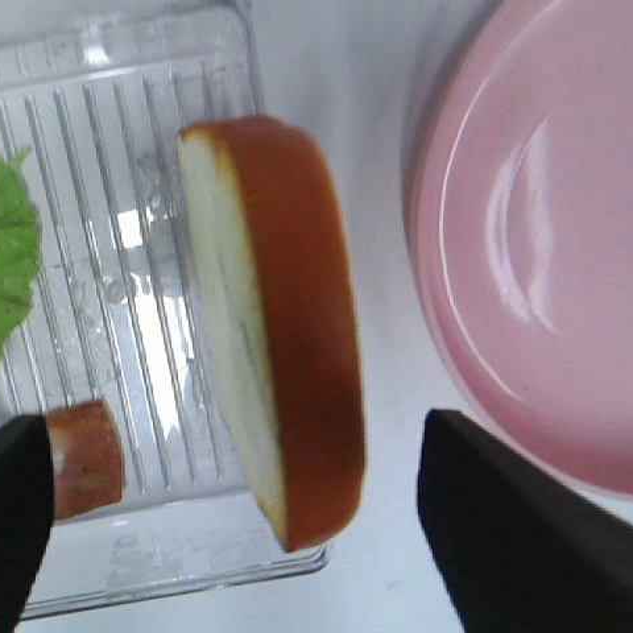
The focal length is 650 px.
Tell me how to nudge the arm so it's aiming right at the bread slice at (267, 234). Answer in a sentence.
Move 0.6 centimetres to the right and 4.1 centimetres up.
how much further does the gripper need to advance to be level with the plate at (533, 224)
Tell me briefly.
Roughly 14.0 centimetres.
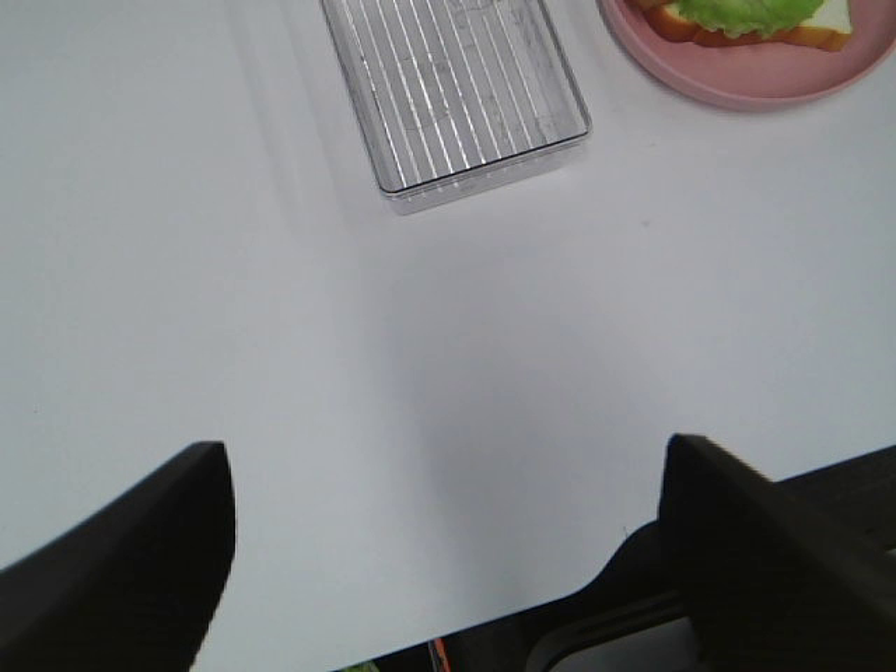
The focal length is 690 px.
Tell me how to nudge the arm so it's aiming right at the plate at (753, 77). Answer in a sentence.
Move 20.9 centimetres to the right and 5.0 centimetres up.
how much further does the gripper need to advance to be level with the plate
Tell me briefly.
Roughly 37.9 centimetres.
